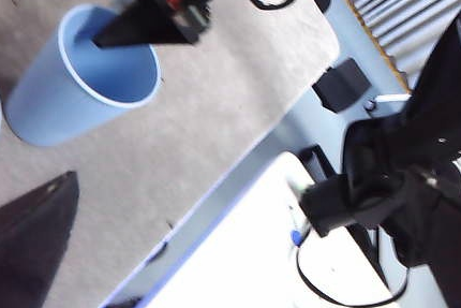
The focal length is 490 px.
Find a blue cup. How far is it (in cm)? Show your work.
Position in the image: (78, 85)
Edges: (38, 55), (122, 113)
Size in the image = √((122 - 38)² + (113 - 55)²) = 102 px
Actual size ≈ 7.0 cm
Distance from the camera = focal length · actual size / size in the image = 490 · 7.0 / 102 = 33.6 cm
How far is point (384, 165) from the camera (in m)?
0.541
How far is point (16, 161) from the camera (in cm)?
37.8
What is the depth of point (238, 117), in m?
0.604
